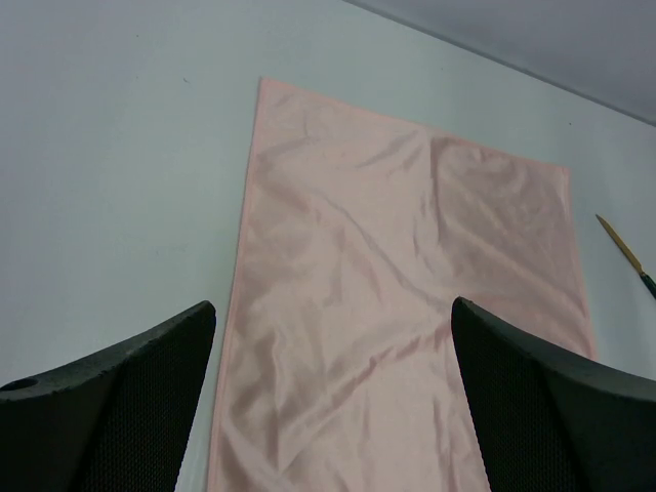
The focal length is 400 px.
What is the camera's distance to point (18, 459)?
0.059 m

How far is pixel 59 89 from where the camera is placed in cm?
39.4

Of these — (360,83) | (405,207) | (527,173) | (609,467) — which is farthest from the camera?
(527,173)

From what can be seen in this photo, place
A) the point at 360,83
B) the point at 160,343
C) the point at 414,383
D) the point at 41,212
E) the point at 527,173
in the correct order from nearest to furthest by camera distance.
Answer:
the point at 160,343 < the point at 41,212 < the point at 414,383 < the point at 360,83 < the point at 527,173

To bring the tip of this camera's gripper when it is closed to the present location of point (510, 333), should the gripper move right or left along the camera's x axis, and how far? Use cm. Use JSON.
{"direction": "right", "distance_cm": 4.8}

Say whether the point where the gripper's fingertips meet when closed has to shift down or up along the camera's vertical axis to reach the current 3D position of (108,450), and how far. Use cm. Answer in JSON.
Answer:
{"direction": "down", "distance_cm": 2.1}

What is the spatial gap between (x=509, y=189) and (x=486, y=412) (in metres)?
0.526

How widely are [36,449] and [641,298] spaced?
74.6cm

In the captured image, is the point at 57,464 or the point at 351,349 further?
the point at 351,349

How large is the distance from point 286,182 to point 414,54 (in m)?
0.317

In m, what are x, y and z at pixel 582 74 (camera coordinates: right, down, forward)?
(0.457, -0.320, 0.731)

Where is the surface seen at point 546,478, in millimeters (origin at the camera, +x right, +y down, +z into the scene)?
(44, 47, 81)

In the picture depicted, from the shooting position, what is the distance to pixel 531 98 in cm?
67.0

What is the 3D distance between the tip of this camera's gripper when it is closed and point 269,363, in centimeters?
25.6

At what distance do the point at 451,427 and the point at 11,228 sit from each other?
0.461 m

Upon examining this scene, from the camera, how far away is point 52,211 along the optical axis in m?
0.357

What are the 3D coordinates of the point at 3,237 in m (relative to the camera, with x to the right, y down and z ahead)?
(-0.280, -0.010, 0.337)

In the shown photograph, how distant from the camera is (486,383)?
4.45 inches

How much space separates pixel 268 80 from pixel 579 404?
496 millimetres

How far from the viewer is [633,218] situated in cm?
66.2

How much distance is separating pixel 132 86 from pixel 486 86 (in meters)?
0.512

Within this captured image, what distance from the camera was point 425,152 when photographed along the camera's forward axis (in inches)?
21.36

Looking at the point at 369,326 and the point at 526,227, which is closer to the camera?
the point at 369,326

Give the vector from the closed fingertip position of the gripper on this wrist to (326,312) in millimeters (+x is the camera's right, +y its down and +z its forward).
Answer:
(-6, 47, 270)

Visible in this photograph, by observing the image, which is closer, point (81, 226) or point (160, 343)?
point (160, 343)

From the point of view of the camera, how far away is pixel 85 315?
340 mm

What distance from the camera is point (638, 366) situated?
0.555 meters
